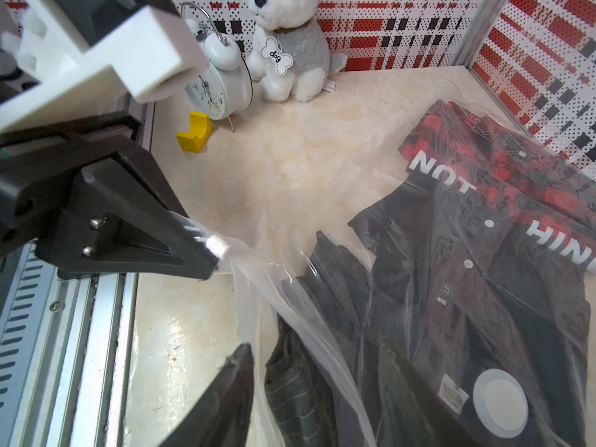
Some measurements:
Prompt: Should you shift left or right to be lined up with the folded dark shirt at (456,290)?
Response: right

Prompt: How much lateral travel brings the tool tip in line with the small yellow block (mm)? Roughly is fine.
Response: left: 205

Prompt: What's the approach-axis offset to the folded dark shirt from the fingertips (mm)? Roughly is fine. Digits only.
Response: 177

Prompt: Tell me the along-axis distance from the gripper's tips to the small yellow block. Give it in mm. Roughly is fine. Digits only.
Response: 377

